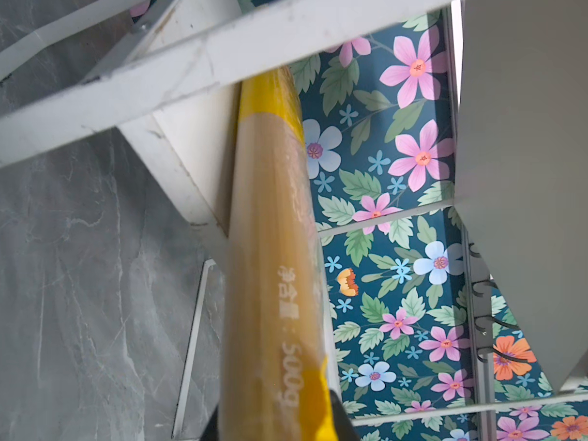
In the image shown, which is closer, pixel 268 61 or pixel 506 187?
pixel 268 61

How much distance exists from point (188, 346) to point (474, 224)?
332 millimetres

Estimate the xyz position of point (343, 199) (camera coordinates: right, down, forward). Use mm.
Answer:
(82, -33, 551)

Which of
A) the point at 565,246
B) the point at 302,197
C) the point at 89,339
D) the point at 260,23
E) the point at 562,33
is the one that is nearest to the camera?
the point at 260,23

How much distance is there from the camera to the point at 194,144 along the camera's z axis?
0.110m

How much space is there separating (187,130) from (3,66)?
215mm

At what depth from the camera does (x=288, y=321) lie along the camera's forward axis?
0.079 m

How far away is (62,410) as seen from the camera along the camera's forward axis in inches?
8.16

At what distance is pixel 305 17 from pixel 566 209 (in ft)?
0.641

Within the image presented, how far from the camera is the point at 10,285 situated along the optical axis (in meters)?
0.194

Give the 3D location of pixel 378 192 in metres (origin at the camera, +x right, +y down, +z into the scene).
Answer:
(0.138, -0.042, 0.541)

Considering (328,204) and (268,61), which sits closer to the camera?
(268,61)

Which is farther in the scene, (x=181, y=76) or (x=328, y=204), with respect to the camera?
(x=328, y=204)

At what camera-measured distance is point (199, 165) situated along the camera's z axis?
0.365 ft

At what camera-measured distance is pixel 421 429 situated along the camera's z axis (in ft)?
2.621

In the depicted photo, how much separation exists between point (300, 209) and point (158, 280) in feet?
0.904

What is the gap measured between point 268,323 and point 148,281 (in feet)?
0.931

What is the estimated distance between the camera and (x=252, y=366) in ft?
0.237

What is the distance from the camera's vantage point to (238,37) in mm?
75

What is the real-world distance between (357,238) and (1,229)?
487 mm

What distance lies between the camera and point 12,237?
20.1cm

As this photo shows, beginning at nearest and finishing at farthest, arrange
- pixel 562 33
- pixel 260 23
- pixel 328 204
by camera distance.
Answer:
pixel 260 23 < pixel 562 33 < pixel 328 204

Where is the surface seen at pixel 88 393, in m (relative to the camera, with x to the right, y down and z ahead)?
(-0.149, 0.117, 0.228)
